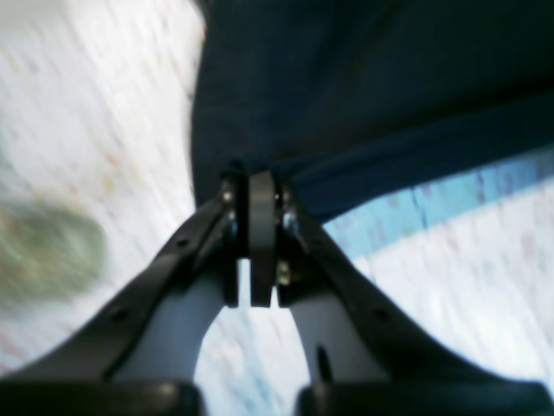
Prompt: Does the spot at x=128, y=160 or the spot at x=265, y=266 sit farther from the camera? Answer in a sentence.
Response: The spot at x=128, y=160 is deeper.

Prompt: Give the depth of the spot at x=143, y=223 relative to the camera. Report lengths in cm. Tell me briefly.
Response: Looks like 27.7 centimeters.

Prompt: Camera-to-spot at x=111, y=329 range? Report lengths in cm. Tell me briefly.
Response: Roughly 5.6 centimeters.

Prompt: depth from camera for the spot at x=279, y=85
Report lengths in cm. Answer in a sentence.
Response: I'd say 17.2 centimeters.

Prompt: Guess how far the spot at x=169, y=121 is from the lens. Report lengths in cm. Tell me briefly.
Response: Depth: 30.0 centimeters.

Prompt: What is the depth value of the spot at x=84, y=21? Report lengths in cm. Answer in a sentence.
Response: It's roughly 31.6 centimeters from the lens.

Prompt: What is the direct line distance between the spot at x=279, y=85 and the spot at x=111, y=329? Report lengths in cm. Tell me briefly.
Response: Looks like 15.0 centimeters.

